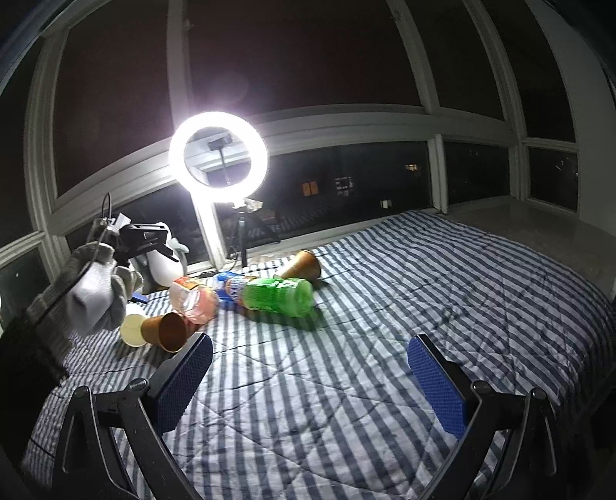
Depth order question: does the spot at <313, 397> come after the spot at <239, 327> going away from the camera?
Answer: no
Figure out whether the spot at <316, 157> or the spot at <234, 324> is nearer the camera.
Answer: the spot at <234, 324>
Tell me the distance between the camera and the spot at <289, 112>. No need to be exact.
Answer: 66 cm
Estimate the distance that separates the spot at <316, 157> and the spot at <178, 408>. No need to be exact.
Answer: 82 cm
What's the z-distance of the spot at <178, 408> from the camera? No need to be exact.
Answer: 7 cm
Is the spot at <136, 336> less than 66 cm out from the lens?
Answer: yes
